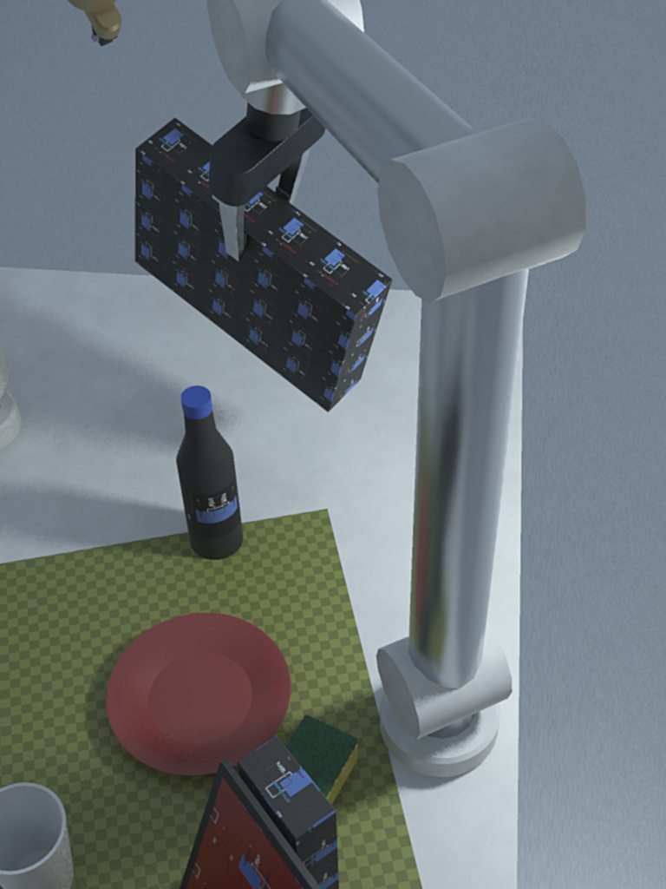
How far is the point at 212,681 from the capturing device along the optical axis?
1278 millimetres

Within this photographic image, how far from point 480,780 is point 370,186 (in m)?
2.039

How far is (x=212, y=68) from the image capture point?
11.044 feet

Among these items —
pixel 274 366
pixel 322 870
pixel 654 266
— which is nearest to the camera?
pixel 322 870

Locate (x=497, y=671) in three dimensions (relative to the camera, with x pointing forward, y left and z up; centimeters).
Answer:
(114.2, -15.0, -20.7)

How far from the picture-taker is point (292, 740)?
119.4 centimetres

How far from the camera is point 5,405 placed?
1.499 metres

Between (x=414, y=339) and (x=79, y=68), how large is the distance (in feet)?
6.980

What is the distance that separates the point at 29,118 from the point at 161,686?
231.4 cm

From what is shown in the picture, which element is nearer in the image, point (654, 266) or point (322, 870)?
point (322, 870)

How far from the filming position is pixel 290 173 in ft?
3.965

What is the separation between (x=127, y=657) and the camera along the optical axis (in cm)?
128.5

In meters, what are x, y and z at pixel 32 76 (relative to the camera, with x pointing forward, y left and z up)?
(3.355, 0.806, 0.985)

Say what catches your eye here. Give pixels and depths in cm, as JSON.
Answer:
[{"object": "plate", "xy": [198, 693], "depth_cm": 127.0}, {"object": "bottle", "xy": [208, 480], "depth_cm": 128.2}]

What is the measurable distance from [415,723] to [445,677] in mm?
57

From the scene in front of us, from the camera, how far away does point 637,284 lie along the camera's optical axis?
2.761 meters

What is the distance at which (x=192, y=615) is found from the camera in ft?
4.316

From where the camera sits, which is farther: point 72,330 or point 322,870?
point 72,330
